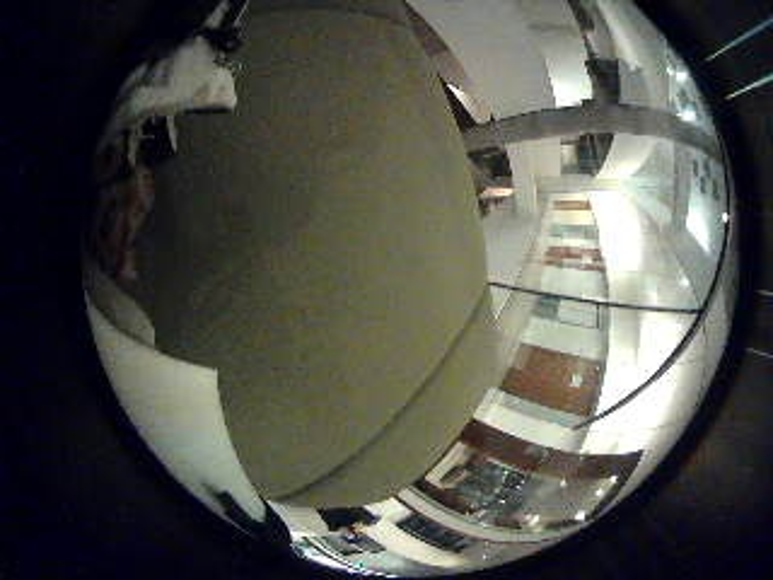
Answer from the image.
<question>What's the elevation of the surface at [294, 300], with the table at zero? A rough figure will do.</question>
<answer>Its height is 0 cm.</answer>
